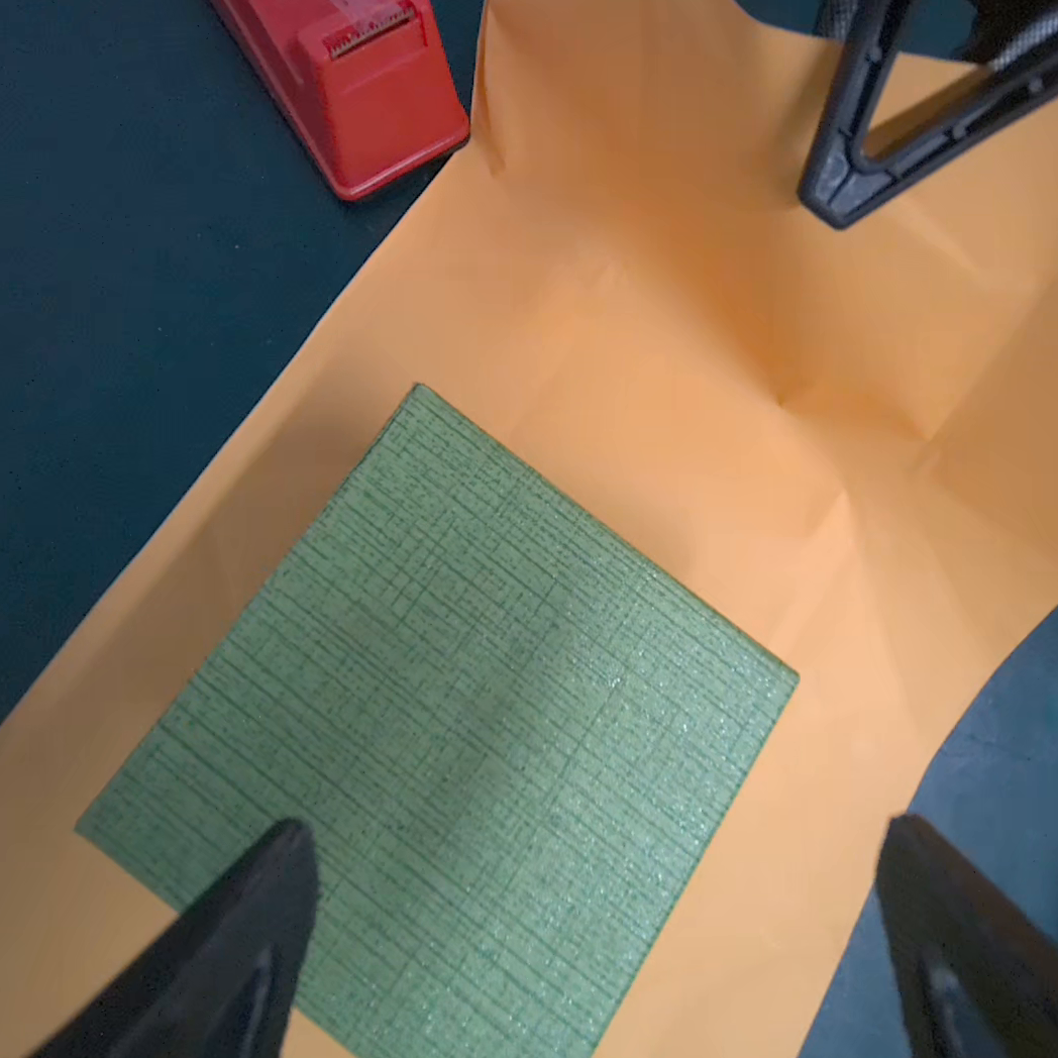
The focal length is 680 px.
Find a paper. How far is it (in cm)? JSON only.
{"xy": [468, 690], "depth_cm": 17.3}
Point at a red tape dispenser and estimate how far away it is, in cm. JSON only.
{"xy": [334, 25], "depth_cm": 22.0}
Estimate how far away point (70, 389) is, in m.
0.246
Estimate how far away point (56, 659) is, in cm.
22.8
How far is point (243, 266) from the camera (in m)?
0.262
